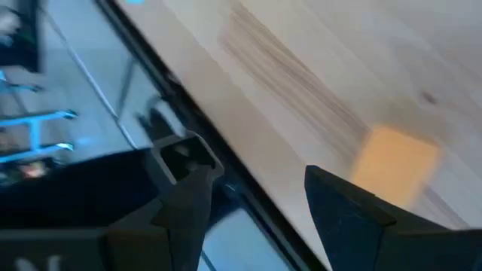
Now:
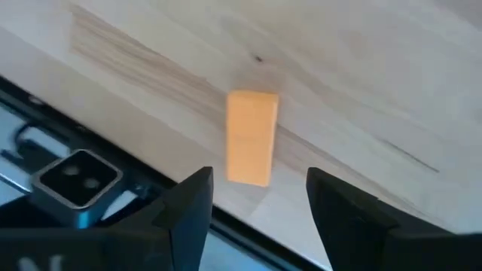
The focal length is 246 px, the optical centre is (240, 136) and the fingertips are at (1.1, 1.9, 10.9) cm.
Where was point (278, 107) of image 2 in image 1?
[432, 162]
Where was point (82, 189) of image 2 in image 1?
[183, 168]
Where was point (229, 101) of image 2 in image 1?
[370, 139]
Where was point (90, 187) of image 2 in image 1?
[189, 169]
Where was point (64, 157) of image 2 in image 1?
[179, 136]
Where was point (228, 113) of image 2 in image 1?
[364, 152]
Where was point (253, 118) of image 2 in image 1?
[394, 166]
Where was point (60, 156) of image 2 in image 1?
[175, 133]
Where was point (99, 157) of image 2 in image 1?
[207, 146]
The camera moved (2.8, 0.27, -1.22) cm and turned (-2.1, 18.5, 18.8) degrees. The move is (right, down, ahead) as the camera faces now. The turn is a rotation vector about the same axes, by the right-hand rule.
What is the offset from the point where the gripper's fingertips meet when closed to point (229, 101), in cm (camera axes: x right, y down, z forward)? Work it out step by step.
In image 1: (370, 139)
Lens distortion: small
Without the rotation = (370, 139) rotated by (2.1, -18.5, -18.8) degrees = (275, 105)
Shift in x = 275 - 229 = 46 px
Pixels from centre = 275 - 240 = 35 px
Depth = (focal length × move right - pixels from centre × move ahead) / shift = (246 × 2.8 - 35 × (-1.22)) / 46 = (688.8 - (-42.7)) / 46 = 731.5 / 46 = 15.9 cm
Right of the camera = (x - centre x) × depth / focal length = (229 - 240) × 15.9 / 246 = -0.7 cm
Down from the camera = (y - centre y) × depth / focal length = (101 - 136) × 15.9 / 246 = -2.3 cm
From the fingertips = (right, down, depth) - fingertips = (-0.7, -2.3, 15.9) - (1.1, 1.9, 10.9) = (-1.8, -4.2, 5.0) cm
Between the fingers? no
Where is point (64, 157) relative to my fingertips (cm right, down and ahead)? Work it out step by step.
In image 1: (179, 136)
Lens distortion: small, but the shift is too small to rely on once the turn is undone
Depth by eye ≈ 18.6 cm
Right of the camera ≈ -13.5 cm
Down from the camera ≈ 1.6 cm
From the fingertips = (right, down, depth) - fingertips = (-13.5, 1.6, 18.6) - (1.1, 1.9, 10.9) = (-14.6, -0.3, 7.7) cm
Between the fingers? no
